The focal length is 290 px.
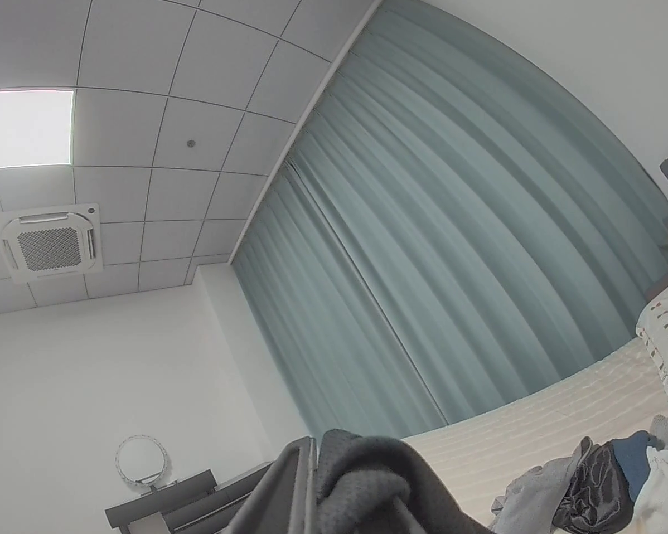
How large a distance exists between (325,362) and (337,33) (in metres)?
2.674

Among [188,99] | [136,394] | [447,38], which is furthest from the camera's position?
[136,394]

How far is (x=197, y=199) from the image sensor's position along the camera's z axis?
252.1 centimetres

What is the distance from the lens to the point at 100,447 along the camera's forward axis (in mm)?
1883

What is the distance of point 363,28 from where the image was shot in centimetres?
187.3

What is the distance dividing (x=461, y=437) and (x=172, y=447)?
2648 millimetres

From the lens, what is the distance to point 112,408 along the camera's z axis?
2.162 m

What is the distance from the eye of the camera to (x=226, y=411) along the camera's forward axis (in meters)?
2.779

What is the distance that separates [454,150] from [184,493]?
3273 mm

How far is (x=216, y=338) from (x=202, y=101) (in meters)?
2.431

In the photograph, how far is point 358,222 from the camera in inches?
83.14

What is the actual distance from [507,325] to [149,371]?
3237 mm

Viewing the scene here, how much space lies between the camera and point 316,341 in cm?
253.6

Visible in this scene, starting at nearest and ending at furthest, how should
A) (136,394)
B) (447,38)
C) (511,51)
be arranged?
(511,51) < (447,38) < (136,394)

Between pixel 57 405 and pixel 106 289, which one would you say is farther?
pixel 106 289

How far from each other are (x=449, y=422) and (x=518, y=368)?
1.966 ft

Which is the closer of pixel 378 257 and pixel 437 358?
pixel 437 358

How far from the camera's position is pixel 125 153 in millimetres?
1754

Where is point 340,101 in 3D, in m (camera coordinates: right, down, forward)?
(0.068, -1.305, 2.120)

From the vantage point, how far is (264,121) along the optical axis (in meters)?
2.236

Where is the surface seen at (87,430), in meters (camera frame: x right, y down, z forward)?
(-2.327, 1.510, 1.902)

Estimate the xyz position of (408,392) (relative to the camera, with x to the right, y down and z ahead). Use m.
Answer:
(0.536, 0.871, 1.886)

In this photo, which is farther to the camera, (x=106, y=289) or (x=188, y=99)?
(x=106, y=289)
